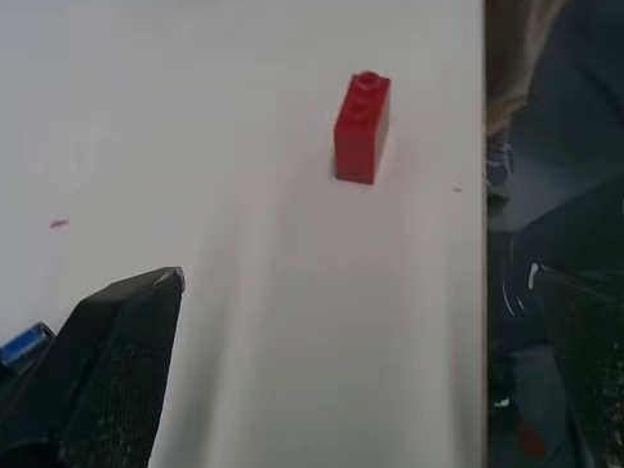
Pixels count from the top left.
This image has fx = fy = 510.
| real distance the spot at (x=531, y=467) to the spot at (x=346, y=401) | 78.5 cm |
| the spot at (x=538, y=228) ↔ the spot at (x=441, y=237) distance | 21.7 cm |
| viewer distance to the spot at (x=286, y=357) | 16.6 cm |
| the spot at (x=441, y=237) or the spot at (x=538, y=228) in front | the spot at (x=441, y=237) |
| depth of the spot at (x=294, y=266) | 18.5 cm |
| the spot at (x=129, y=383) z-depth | 7.4 cm |
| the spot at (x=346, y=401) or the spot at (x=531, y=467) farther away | the spot at (x=531, y=467) |
